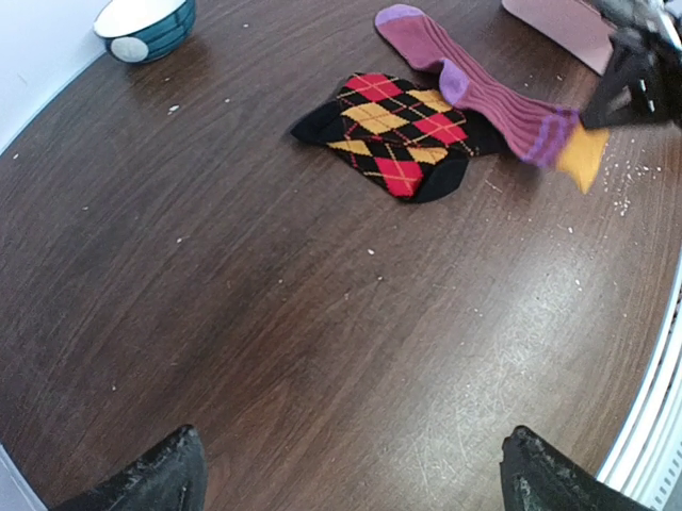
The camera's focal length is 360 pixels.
Report the distance the argyle sock @ (394, 130) lies ahead of the fingertips along the gripper's heading. Report lengths in centimeters. Digits only. 25.4
distance left right from fingers to the argyle sock @ (394, 130)? Report lengths in centimeters. Digits only. Use signs: + is right. +3.5
In this camera frame, is the argyle sock @ (394, 130) above or below where the gripper is pointing, i.e. should it move up or down? up
